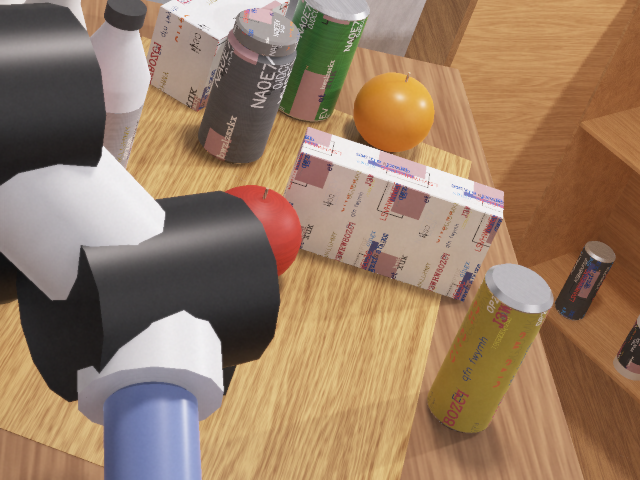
Q1. What's the distance from my viewpoint to the box at (195, 45)? Roughly is fine.
A1. 1322 millimetres.

Q2. Along its longest axis, how long is the can at (489, 347)? Roughly is fine.
A2. 139 millimetres.

Q3. If you stretched a string from the box at (195, 45) straight to the can at (489, 347), how long would it be? Roughly is fine.
A3. 433 millimetres.

Q4. Width of the can at (489, 347) please. Roughly is fine.
A4. 52 millimetres.

Q5. So how far away from us is the can at (489, 347) in this picture? Roughly is fine.
A5. 1064 millimetres.

